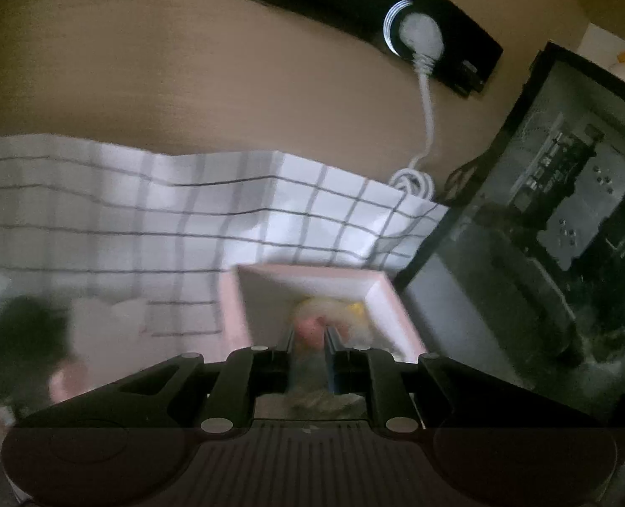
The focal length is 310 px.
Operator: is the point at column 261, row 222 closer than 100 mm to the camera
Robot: No.
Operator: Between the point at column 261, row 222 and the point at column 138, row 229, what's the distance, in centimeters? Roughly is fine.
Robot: Estimated: 13 cm.
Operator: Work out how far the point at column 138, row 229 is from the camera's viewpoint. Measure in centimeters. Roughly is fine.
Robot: I'd say 27 cm.
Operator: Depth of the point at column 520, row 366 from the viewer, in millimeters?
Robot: The depth is 284 mm.
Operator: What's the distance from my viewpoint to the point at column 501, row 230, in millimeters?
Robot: Approximately 329 mm.
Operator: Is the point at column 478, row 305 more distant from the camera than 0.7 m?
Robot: No.
